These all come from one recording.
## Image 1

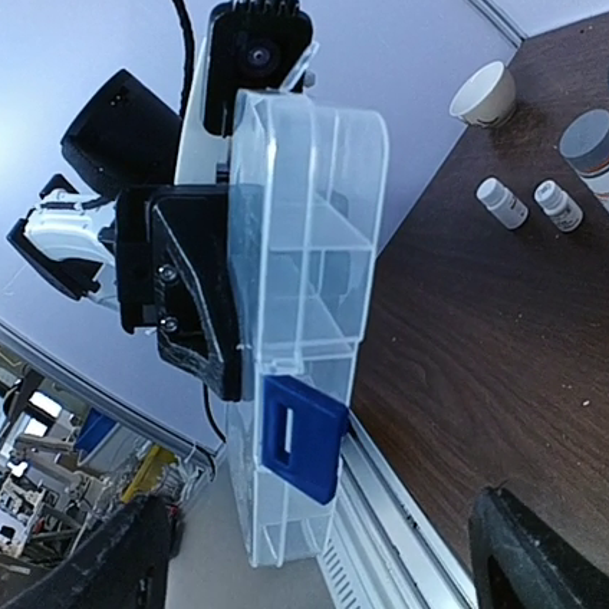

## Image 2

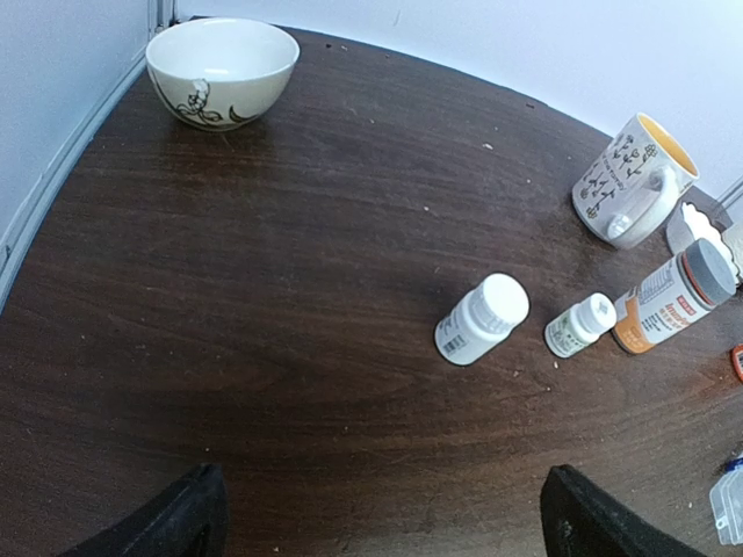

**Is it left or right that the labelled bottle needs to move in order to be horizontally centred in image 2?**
Left

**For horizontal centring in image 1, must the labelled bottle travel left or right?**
Left

